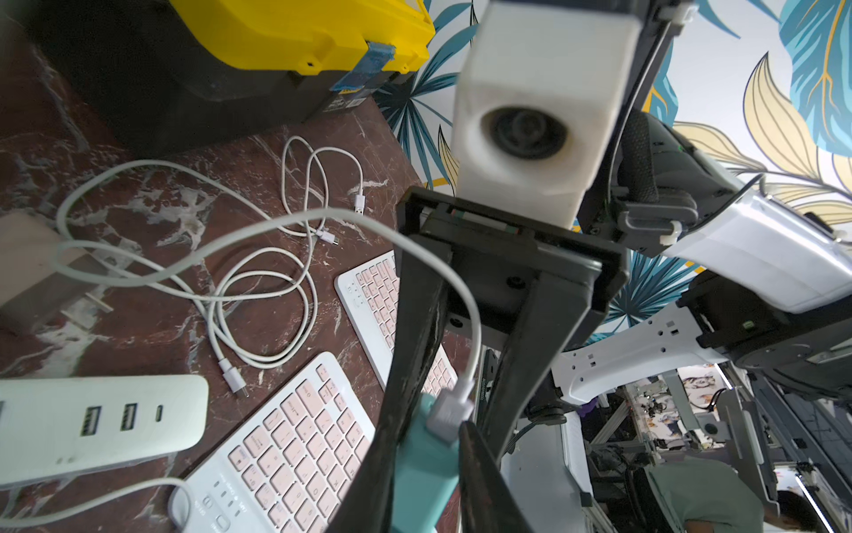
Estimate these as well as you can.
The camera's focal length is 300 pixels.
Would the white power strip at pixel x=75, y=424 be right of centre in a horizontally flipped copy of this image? yes
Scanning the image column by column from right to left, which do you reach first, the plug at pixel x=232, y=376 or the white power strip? the plug
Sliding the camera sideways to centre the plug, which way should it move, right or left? left
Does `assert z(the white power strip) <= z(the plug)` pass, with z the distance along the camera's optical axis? yes
